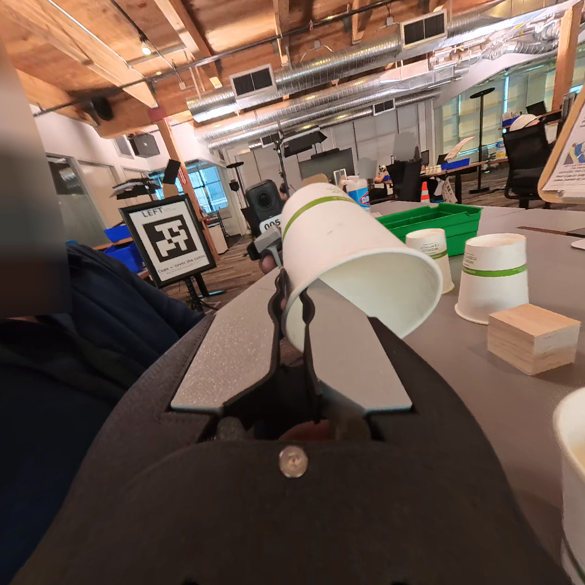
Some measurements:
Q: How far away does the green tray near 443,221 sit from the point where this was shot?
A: About 56.4 centimeters.
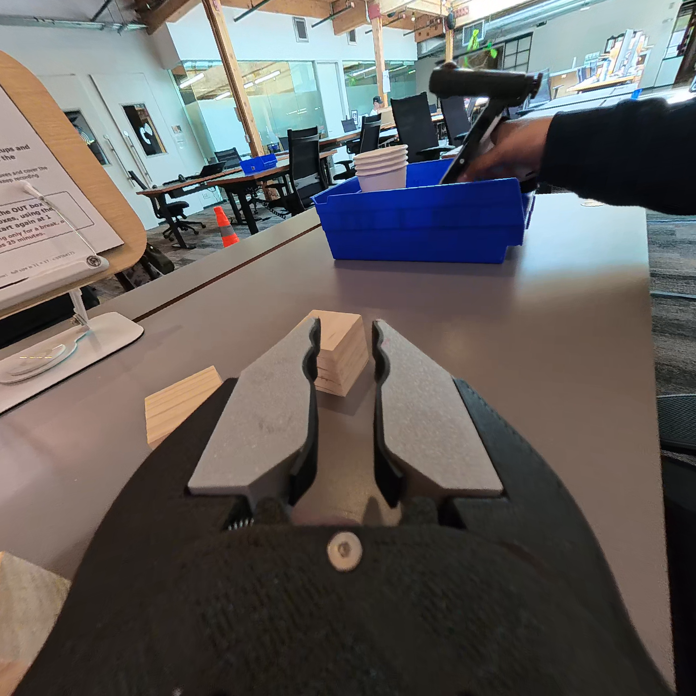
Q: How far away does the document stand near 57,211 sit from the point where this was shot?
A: About 31.1 centimeters.
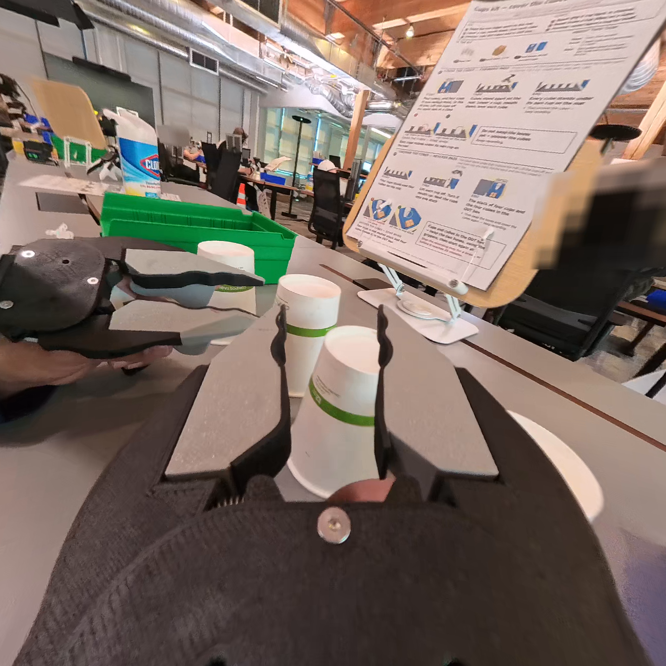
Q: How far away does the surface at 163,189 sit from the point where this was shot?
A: About 130.8 centimeters.
